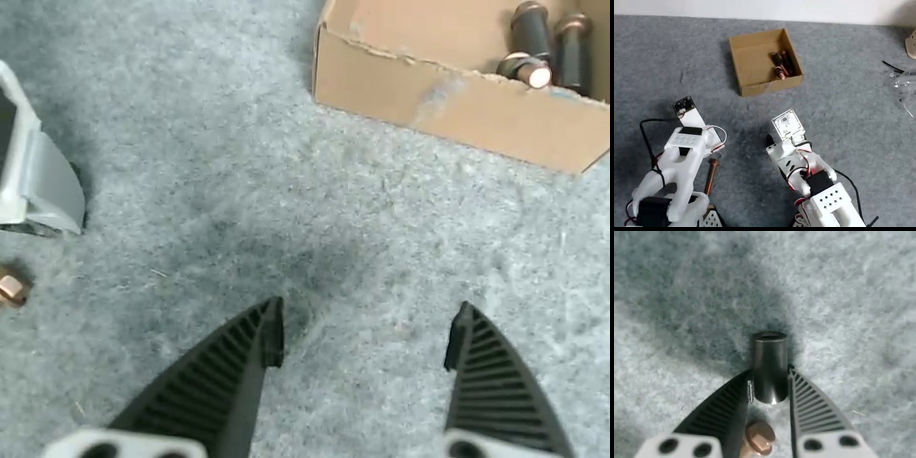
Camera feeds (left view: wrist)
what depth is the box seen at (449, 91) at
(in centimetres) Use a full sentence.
The box seen at (449, 91) is at a depth of 20.0 centimetres.
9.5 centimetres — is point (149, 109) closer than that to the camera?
no
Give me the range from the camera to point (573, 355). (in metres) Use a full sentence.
Measured from the camera, point (573, 355) is 0.187 metres away.
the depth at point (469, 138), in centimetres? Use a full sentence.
Relative to the camera, point (469, 138) sits at a depth of 22.6 centimetres.
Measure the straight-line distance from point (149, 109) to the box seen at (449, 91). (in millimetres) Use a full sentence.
Between point (149, 109) and the box seen at (449, 91), the distance is 153 millimetres.
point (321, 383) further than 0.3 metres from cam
no
